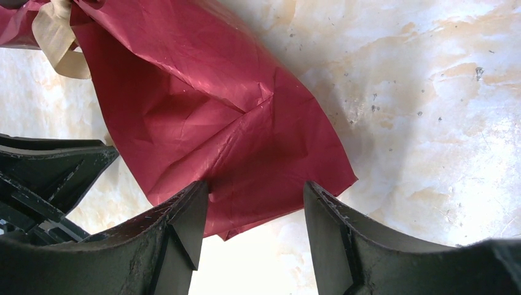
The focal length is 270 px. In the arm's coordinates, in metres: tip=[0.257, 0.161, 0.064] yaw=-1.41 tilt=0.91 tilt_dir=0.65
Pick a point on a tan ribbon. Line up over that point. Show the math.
Tan ribbon: pixel (53, 33)
Spot straight below the gripper: (257, 184)
Error right in the picture ≈ -0.169 m
Error up in the picture ≈ 0.103 m
Picture right, in the arm's axes = (cos(yaw), sin(yaw)) = (cos(-1.41), sin(-1.41)) = (0.160, -0.987)
Picture up, in the arm's axes = (-sin(yaw), cos(yaw)) = (0.987, 0.160)
Move = error right × picture right + error up × picture up = -0.169 × (0.160, -0.987) + 0.103 × (0.987, 0.160) = (0.075, 0.183) m
New position = tip + move = (0.257, 0.161) + (0.075, 0.183) = (0.332, 0.344) m
Length of the move = √(0.075² + 0.183²) = 0.198 m
Lined up before the move (within 0.02 m)? 0.198 ≥ 0.02, so no
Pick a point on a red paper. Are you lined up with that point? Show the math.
Red paper: pixel (215, 119)
Spot straight below the gripper: (257, 184)
Error right in the picture ≈ -0.027 m
Error up in the picture ≈ 0.037 m
Picture right, in the arm's axes = (cos(yaw), sin(yaw)) = (cos(-1.41), sin(-1.41)) = (0.160, -0.987)
Picture up, in the arm's axes = (-sin(yaw), cos(yaw)) = (0.987, 0.160)
Move = error right × picture right + error up × picture up = -0.027 × (0.160, -0.987) + 0.037 × (0.987, 0.160) = (0.032, 0.033) m
New position = tip + move = (0.257, 0.161) + (0.032, 0.033) = (0.289, 0.194) m
Length of the move = √(0.032² + 0.033²) = 0.046 m
Lined up (within 0.02 m)? 0.046 ≥ 0.02, so no
